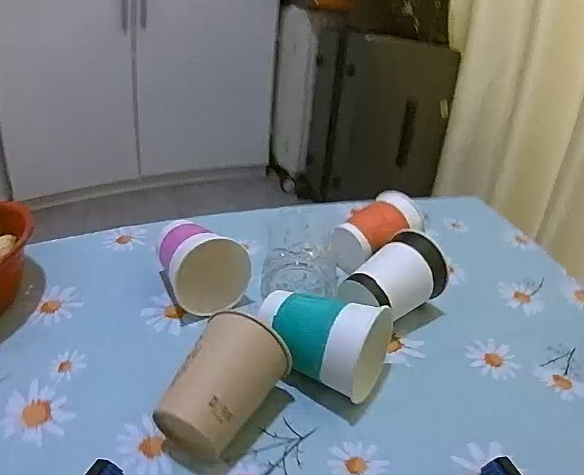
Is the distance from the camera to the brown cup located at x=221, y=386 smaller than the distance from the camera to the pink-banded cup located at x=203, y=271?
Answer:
yes
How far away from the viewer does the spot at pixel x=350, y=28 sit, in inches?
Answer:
49.2 in
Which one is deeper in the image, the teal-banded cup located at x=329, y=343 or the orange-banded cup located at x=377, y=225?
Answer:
the orange-banded cup
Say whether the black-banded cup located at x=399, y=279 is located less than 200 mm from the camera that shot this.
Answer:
no
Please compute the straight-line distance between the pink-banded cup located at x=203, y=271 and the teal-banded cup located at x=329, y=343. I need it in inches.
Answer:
5.4 in
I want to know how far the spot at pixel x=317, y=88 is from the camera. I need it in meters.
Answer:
1.404 m
